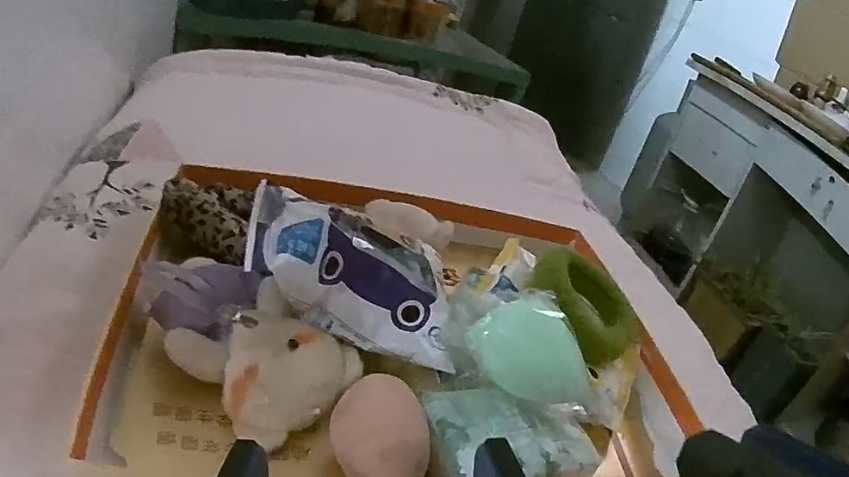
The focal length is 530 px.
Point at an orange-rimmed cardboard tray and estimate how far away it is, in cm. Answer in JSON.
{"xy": [84, 403], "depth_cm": 17.2}
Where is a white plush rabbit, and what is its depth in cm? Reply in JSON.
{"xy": [278, 373], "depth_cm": 20.6}
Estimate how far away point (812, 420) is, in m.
1.007
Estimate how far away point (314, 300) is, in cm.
21.9
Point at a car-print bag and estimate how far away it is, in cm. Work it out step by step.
Pixel: (356, 282)
Opposite edges: (252, 226), (448, 323)
Apparent span = √((448 − 252)² + (323 − 226)²) = 219 px
Real span ≈ 9.6 cm
Depth = focal length × real span / apparent span = 530 × 9.6 / 219 = 23.2 cm
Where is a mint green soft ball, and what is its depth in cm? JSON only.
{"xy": [519, 347], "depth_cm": 22.0}
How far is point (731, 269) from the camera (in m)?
1.298
